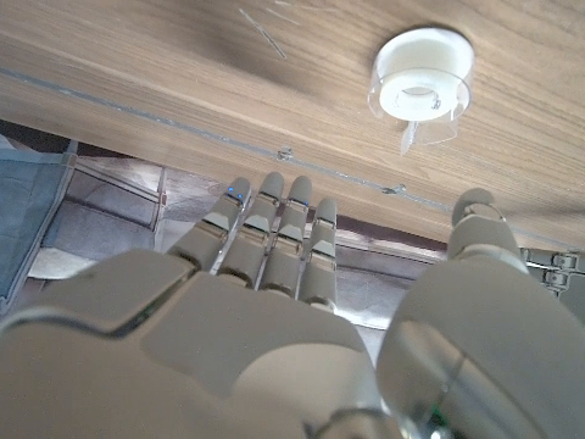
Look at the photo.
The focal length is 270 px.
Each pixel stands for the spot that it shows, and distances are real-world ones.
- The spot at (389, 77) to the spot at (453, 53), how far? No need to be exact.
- 3cm
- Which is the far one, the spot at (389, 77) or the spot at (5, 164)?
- The spot at (5, 164)
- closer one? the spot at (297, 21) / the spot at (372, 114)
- The spot at (297, 21)
